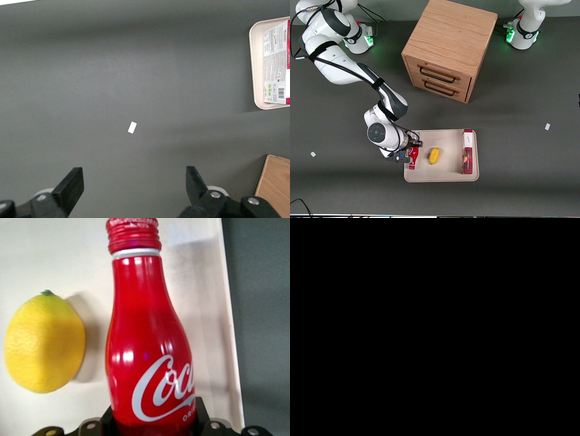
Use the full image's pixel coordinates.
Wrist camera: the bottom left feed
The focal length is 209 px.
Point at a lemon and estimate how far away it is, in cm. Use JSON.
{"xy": [43, 342], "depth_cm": 15.3}
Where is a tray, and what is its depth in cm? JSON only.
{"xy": [64, 253], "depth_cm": 19.5}
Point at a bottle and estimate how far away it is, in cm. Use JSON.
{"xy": [148, 351], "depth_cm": 10.3}
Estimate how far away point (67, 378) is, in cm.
18.1
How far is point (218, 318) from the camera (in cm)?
17.3
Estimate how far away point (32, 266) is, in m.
0.20
